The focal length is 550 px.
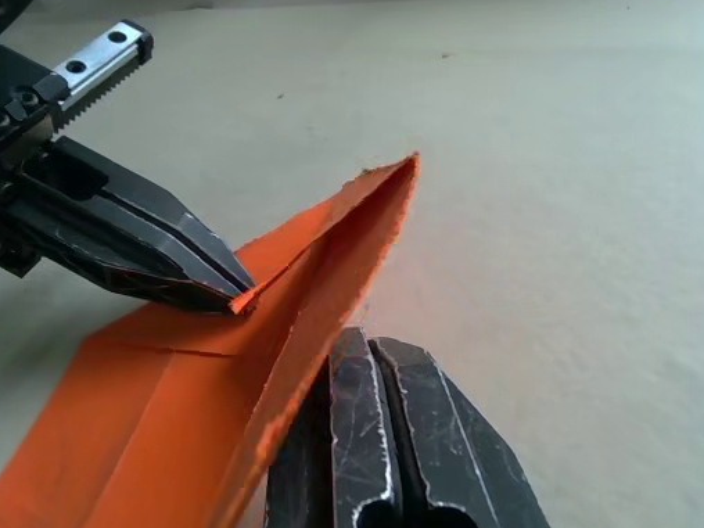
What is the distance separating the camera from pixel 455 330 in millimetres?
129

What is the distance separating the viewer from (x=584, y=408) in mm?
109

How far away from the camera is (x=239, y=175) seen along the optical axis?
0.210 meters

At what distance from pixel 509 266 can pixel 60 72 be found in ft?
0.427

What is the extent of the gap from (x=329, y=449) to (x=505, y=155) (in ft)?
0.436

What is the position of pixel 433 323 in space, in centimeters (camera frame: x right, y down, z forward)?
(2.0, 1.5, 13.2)

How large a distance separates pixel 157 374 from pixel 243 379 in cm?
2.6

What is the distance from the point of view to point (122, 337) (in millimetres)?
161

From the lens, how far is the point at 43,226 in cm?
13.8

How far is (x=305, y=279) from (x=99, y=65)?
85 mm

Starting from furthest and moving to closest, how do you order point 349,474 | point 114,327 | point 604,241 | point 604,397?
point 114,327 → point 604,241 → point 604,397 → point 349,474

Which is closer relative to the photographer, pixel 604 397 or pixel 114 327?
pixel 604 397

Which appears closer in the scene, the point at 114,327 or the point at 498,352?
the point at 498,352

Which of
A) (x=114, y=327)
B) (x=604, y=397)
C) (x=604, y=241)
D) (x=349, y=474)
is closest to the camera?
(x=349, y=474)

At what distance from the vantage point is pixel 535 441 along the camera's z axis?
10.6 centimetres

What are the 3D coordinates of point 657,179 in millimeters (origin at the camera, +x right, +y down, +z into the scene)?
(83, -23, 150)

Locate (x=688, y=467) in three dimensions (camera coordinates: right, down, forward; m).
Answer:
(0.060, 0.036, 0.096)

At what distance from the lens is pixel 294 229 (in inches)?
6.38

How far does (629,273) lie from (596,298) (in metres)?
0.011

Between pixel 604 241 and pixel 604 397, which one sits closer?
pixel 604 397

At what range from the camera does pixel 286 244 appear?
6.25 inches

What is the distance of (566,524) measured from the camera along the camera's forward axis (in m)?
0.094
